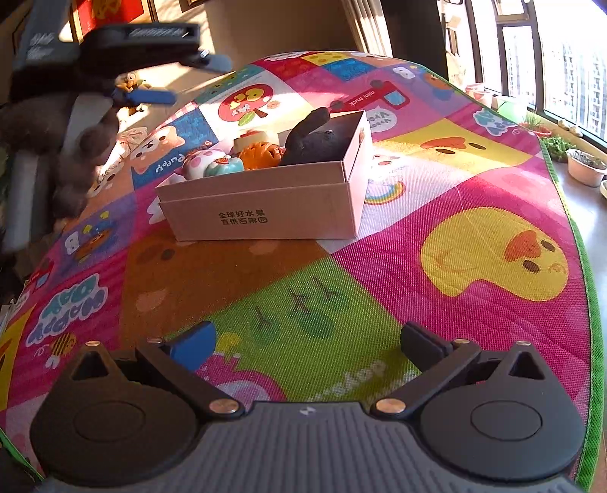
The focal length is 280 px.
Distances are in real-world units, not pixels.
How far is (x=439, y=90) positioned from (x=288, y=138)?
45.5 centimetres

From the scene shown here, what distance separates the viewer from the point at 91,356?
66 mm

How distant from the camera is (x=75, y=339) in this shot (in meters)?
0.200

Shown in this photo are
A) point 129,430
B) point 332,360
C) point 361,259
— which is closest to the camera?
point 129,430

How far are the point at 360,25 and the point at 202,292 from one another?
3.552 feet

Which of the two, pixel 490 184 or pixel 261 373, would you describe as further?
pixel 490 184

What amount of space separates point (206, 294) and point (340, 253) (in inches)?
4.39

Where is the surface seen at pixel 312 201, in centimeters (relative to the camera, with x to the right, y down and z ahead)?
(0.4, -4.2, 21.6)

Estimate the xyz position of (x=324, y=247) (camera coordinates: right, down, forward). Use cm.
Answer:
(1.4, -0.6, 23.1)

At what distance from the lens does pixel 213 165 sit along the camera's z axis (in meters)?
0.243

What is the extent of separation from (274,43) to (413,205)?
4.585ft

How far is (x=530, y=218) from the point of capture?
19.7 cm

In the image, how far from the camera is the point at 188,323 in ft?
0.637

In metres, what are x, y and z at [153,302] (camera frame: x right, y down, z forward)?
(-0.136, 0.042, 0.221)

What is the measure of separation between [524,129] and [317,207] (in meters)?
0.473

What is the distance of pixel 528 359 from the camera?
0.215 ft

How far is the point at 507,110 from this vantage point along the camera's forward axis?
5.920 feet

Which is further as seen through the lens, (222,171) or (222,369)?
(222,171)

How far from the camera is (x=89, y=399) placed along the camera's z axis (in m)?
0.046

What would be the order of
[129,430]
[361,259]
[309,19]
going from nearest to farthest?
[129,430]
[361,259]
[309,19]

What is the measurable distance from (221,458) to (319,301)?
0.486ft

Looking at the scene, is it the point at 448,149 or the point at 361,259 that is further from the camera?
the point at 448,149

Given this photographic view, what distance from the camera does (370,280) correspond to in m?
0.192
